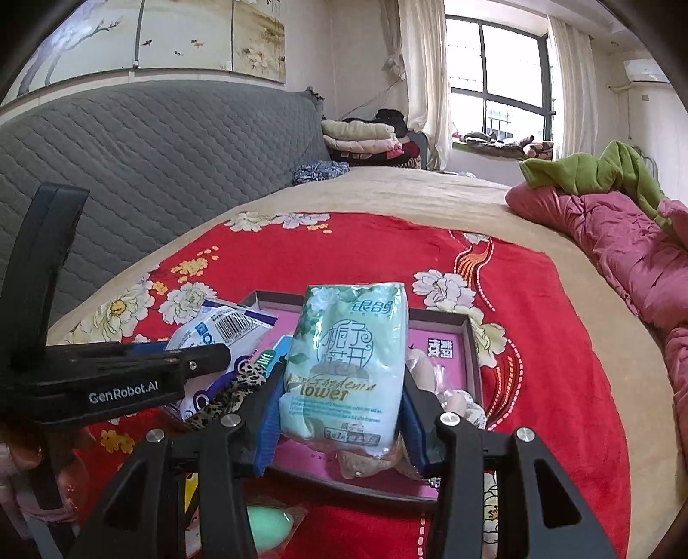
> depth of the spot at (242,201)
Use millimetres. A rough figure will do. Don't use digits.
Nine hundred fifty-two millimetres
> depth of the spot at (490,141)
Use millimetres. A rough figure will do. Don't use digits.
Two thousand one hundred thirty-two millimetres
> depth of the spot at (407,381)
Use millimetres. A rough figure will do. Don't use digits.
One hundred two millimetres
